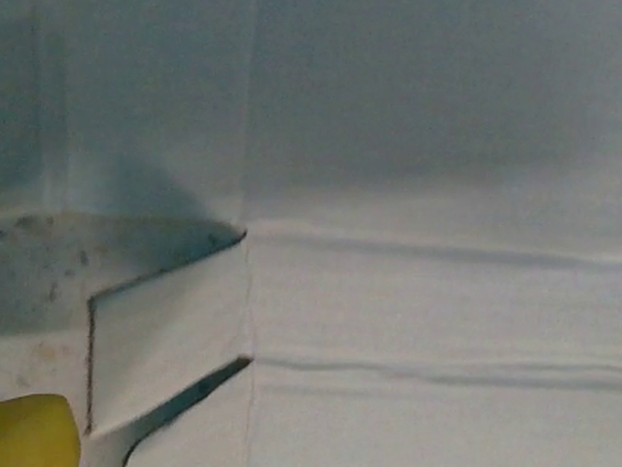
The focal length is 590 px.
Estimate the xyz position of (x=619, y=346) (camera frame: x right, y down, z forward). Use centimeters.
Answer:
(6.7, 2.4, 12.3)

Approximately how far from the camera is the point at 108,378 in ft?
0.365

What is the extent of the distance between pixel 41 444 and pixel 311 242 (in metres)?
0.052

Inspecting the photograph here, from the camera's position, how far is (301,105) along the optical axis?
9.7 centimetres

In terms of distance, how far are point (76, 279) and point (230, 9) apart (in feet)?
0.177

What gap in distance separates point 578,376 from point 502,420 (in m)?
0.019

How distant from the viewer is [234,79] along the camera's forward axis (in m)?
0.095

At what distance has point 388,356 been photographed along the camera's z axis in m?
0.120

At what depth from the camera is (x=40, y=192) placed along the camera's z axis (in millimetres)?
101

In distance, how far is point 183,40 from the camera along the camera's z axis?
92 millimetres

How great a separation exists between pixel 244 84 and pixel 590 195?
0.067m

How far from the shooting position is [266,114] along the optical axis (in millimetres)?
97

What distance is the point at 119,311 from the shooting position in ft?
0.354

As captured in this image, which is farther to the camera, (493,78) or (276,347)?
(276,347)

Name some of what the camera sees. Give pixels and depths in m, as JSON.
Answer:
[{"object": "sheet", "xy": [513, 154], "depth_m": 0.103}]

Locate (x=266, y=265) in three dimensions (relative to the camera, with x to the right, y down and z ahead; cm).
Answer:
(-0.8, 0.6, 10.9)

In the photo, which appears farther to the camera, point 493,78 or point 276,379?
point 276,379
